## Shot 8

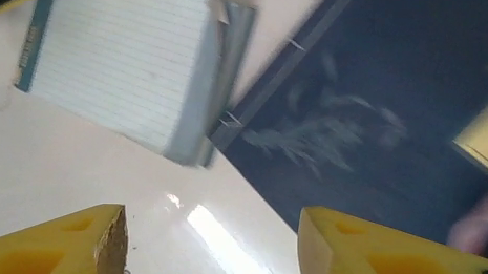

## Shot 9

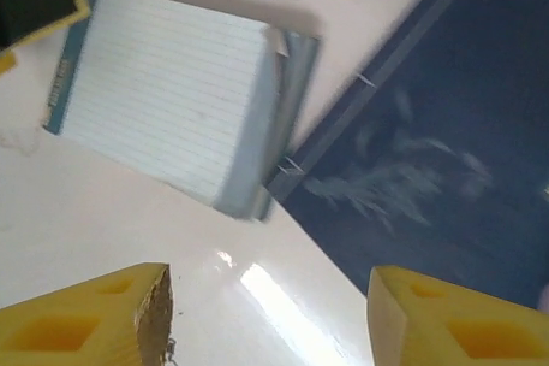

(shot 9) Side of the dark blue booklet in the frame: right.
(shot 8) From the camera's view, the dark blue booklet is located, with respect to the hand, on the right.
